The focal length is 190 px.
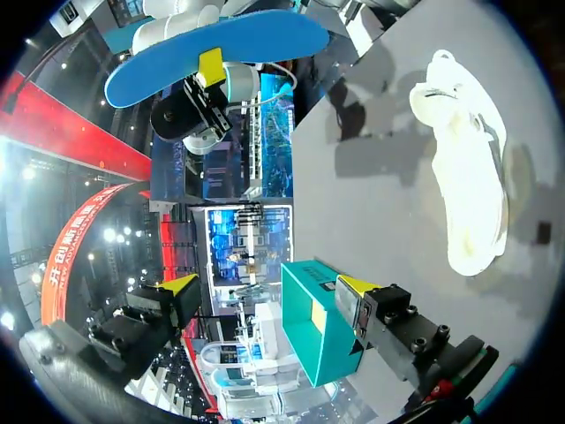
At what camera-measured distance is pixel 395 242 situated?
32.6cm

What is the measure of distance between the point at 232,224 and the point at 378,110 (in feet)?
17.83

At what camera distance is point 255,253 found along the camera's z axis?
5.06 m

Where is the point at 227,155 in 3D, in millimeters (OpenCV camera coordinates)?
(-689, -778, 2480)

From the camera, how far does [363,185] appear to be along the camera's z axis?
0.43 m

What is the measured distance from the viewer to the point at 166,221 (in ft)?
17.04

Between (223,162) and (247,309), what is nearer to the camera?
(223,162)

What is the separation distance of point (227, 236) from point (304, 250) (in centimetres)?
496.7

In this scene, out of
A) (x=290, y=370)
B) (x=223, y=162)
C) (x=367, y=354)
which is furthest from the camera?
(x=290, y=370)

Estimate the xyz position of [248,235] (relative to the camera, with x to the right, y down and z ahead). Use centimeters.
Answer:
(-77.4, 65.9, 510.5)

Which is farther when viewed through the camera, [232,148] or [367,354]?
[232,148]

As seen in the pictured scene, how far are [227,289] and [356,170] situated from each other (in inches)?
232.13

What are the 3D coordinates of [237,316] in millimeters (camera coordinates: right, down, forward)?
(-1276, 3476, 5400)

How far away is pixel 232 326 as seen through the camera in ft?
17.39

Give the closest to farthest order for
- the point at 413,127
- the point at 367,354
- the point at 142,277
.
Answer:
the point at 413,127
the point at 367,354
the point at 142,277

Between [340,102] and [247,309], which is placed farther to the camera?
[247,309]

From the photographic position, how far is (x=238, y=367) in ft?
13.00

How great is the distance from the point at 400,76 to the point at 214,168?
247.6 centimetres

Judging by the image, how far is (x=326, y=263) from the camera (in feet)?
2.09

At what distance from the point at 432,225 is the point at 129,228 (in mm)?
6003

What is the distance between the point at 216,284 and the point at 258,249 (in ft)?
6.27

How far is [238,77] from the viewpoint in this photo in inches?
13.55

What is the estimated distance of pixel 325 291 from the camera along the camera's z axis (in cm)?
43.1
